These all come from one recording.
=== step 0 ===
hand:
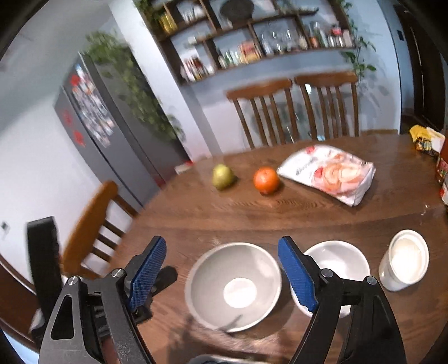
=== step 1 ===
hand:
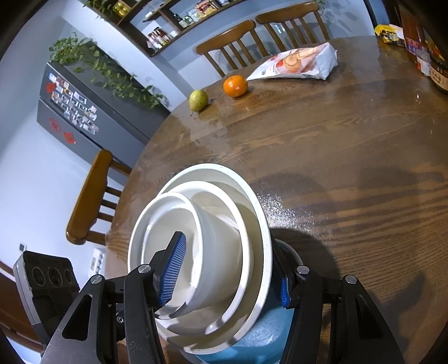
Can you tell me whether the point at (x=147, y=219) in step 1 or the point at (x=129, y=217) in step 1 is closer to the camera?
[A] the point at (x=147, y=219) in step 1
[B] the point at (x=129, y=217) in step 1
A
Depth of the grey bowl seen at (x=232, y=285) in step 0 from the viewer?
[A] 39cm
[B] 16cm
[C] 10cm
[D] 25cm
D
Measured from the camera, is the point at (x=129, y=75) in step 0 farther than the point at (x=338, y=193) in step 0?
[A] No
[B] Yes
B
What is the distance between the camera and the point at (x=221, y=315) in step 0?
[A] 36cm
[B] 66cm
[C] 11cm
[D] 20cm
D
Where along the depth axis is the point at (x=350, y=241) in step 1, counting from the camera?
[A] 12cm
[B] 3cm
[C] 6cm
A
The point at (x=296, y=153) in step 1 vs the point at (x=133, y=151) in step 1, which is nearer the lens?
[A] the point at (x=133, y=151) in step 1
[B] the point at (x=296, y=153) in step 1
B
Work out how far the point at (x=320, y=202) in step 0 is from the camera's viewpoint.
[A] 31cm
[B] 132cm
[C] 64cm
A
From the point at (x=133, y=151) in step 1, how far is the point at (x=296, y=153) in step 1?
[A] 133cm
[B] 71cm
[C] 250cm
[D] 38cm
A
